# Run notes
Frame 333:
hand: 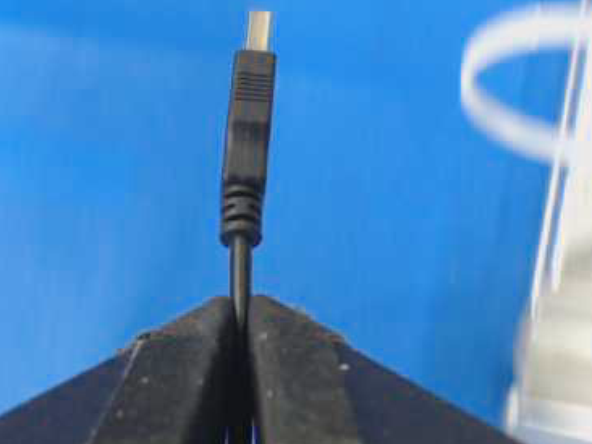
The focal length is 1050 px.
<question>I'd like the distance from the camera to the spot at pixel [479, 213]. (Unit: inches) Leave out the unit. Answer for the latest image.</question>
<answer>10.1</answer>
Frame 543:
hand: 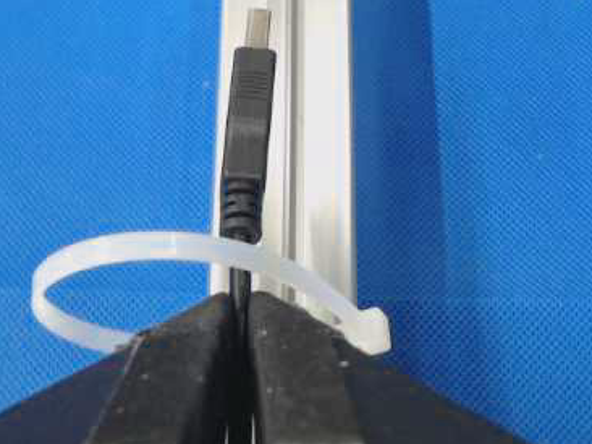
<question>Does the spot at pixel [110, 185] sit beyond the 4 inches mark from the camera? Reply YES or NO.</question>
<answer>YES</answer>
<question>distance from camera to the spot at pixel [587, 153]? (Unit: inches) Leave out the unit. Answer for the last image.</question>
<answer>10.3</answer>
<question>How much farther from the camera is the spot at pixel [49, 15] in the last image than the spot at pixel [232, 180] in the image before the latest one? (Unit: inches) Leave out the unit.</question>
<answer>4.6</answer>
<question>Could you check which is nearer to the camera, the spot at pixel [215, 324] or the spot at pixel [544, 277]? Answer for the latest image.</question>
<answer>spot at pixel [215, 324]</answer>
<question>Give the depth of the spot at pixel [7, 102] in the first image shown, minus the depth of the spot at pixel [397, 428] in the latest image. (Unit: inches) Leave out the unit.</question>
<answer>7.3</answer>
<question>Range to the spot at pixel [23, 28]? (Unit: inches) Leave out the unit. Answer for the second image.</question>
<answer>10.9</answer>
